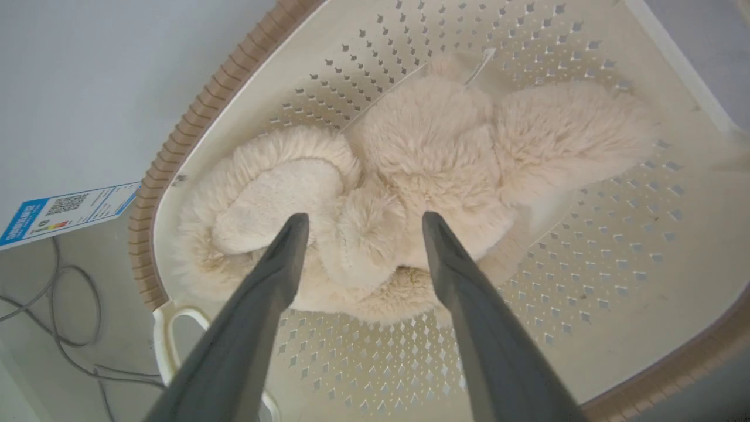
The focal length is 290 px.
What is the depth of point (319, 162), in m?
0.159
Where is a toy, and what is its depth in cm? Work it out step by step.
Position in the image: (434, 152)
Opposite edges: (192, 292), (636, 96)
Apparent span = sqrt((636 - 192)^2 + (292 - 96)^2) = 485 px
Actual span: about 26.3 cm
Depth = focal length * actual span / apparent span = 290 * 26.3 / 485 = 15.7 cm
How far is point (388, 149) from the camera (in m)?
0.160
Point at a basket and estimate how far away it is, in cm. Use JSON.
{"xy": [586, 246], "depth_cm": 19.9}
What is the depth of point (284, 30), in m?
0.130
